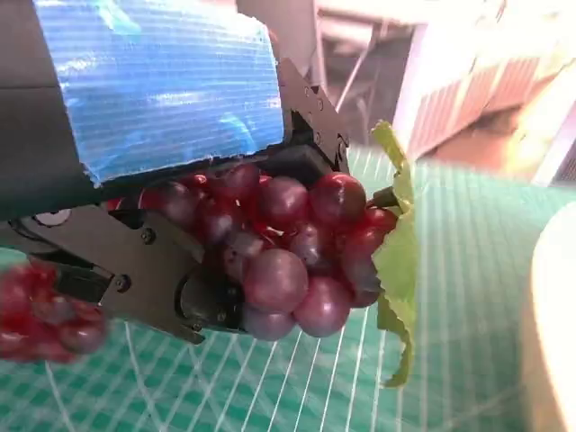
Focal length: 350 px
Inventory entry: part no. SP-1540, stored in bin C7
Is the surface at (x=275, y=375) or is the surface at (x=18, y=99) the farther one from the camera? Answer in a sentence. Looking at the surface at (x=275, y=375) and the surface at (x=18, y=99), the one further back is the surface at (x=275, y=375).
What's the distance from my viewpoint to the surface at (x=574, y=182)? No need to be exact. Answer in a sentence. Judging by eye, the surface at (x=574, y=182) is 1440 mm from the camera.
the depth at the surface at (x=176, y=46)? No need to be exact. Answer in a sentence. From the lens, the surface at (x=176, y=46) is about 63 mm away.
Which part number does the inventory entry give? The part number is SP-1540.
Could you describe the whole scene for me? My dark gripper, with a strip of blue tape on it, is around a bunch of dark red grapes with a green leaf at one side. Below is a green mat with pale grid lines, and another blurry bunch of red fruit sits at the left. A pale rounded object is at the right edge, and the background is bright and out of focus.
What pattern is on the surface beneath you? A grid of pale lines
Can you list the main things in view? Red grapes, a leaf, a gripper, blue tape, a green mat
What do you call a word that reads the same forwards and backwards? A palindrome
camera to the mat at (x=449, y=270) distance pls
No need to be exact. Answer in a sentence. Judging by eye, the mat at (x=449, y=270) is 218 mm from the camera.
